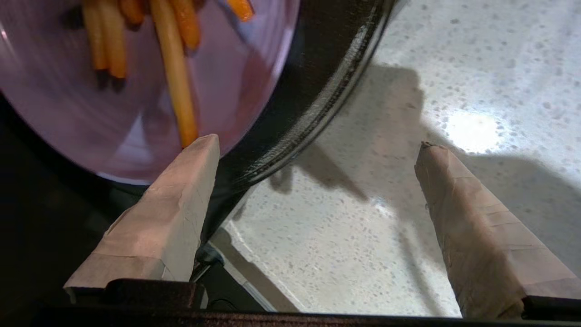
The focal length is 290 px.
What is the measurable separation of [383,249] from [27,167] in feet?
0.812

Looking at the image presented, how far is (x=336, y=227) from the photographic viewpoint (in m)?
0.227

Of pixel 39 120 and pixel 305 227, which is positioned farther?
pixel 305 227

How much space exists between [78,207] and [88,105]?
7.0 centimetres

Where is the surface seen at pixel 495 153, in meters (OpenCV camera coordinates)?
(0.125, -0.007, 0.175)

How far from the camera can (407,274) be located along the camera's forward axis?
219 mm

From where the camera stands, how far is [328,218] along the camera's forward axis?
22.7 cm

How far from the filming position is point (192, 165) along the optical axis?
102 mm

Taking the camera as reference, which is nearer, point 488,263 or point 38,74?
point 488,263

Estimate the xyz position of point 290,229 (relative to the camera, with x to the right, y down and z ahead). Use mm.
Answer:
(0, 52, 241)

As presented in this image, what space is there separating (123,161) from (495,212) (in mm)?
179

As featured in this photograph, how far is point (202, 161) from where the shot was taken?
0.344 ft

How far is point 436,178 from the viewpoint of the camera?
0.341 ft

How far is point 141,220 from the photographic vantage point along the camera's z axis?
80mm

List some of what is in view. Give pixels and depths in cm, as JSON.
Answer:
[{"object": "dark round tray", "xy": [317, 91], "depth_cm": 13.0}]

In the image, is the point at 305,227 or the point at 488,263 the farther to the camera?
the point at 305,227

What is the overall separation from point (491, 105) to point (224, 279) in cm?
22.4

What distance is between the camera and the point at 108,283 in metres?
0.064
